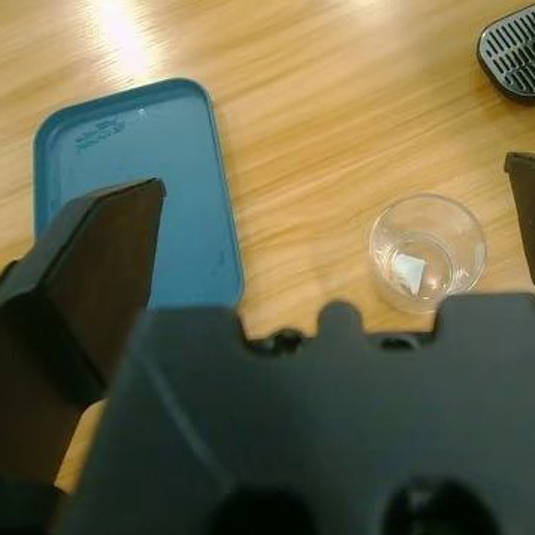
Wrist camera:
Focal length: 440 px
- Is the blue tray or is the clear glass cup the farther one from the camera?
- The blue tray.
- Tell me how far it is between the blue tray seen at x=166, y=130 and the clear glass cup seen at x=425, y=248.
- 26.0 cm.
